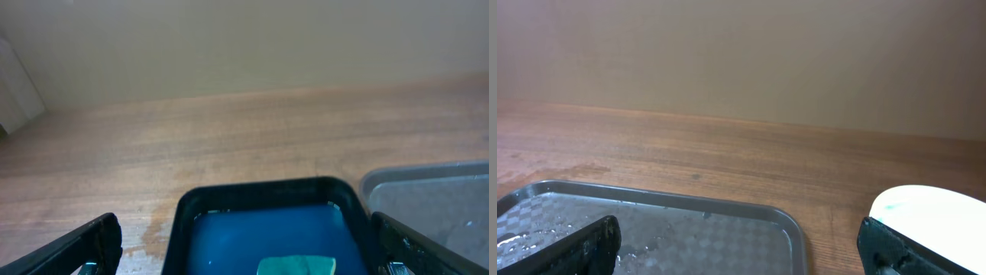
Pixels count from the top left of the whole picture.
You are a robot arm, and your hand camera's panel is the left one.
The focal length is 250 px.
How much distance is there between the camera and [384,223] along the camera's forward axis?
84 millimetres

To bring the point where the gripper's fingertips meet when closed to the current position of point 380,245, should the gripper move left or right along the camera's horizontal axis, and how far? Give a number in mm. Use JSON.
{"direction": "right", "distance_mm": 49}

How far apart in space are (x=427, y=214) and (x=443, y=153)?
0.14 metres

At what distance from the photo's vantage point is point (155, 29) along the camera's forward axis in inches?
20.66

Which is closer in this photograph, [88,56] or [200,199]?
[200,199]

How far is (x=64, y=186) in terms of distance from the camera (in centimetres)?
37.1

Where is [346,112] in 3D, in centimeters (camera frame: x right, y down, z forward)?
(19.7, -5.0, 48.0)

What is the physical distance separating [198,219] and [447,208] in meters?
0.28

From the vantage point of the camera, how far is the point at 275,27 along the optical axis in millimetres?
522

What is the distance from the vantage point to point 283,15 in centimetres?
50.9

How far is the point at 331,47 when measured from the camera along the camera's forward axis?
54.6 cm

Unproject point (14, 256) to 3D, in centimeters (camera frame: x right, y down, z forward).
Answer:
(-25.9, 13.3, 27.7)

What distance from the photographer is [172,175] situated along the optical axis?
1.222 feet

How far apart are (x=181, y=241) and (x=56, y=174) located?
28.8cm

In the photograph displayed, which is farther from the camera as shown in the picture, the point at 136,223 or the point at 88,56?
the point at 88,56

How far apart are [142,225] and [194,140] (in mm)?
181

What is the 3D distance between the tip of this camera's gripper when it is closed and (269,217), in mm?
201

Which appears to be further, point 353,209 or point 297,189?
point 297,189

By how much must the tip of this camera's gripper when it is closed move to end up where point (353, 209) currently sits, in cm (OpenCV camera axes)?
(11.2, 4.0, 15.8)

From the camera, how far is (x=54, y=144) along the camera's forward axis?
0.48m

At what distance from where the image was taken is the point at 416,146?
375 millimetres

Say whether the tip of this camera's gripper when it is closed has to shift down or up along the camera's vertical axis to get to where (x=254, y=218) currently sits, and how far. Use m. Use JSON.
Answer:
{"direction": "down", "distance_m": 0.059}

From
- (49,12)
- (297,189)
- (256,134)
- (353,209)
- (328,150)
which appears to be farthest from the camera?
(49,12)

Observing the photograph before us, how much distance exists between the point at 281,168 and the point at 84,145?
375mm

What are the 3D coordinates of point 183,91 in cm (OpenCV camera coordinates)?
(-14.9, -11.4, 60.4)

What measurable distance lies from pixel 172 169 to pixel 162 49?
30.3 centimetres

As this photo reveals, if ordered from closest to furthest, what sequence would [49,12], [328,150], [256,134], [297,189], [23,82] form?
[297,189] < [328,150] < [256,134] < [49,12] < [23,82]
